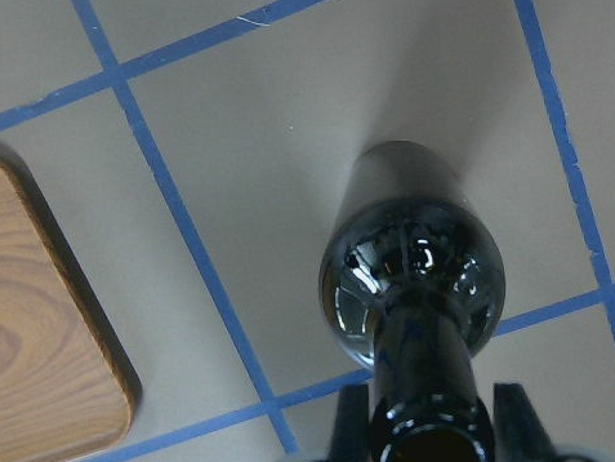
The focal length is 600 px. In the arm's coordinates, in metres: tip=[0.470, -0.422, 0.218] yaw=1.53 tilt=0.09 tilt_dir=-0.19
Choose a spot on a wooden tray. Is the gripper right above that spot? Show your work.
Wooden tray: at (54, 399)
Where the gripper would land: (432, 416)
Gap right in the picture ≈ -0.250 m
Gap up in the picture ≈ -0.124 m, ignoring height (the point only appears above the landing spot because of the viewpoint)
Picture right, in the arm's axes = (cos(yaw), sin(yaw)) = (cos(1.53), sin(1.53)) = (0.041, 0.999)
Picture up, in the arm's axes = (-sin(yaw), cos(yaw)) = (-0.999, 0.041)
Move = gap right * picture right + gap up * picture up = -0.250 * (0.041, 0.999) + (-0.124) * (-0.999, 0.041) = (0.114, -0.255) m
Goal = tip + move = (0.470, -0.422) + (0.114, -0.255) = (0.584, -0.677) m
Distance to move = sqrt(0.114^2 + (-0.255)^2) = 0.279 m
Lined up (within 0.02 m)? 0.279 >= 0.02, so no
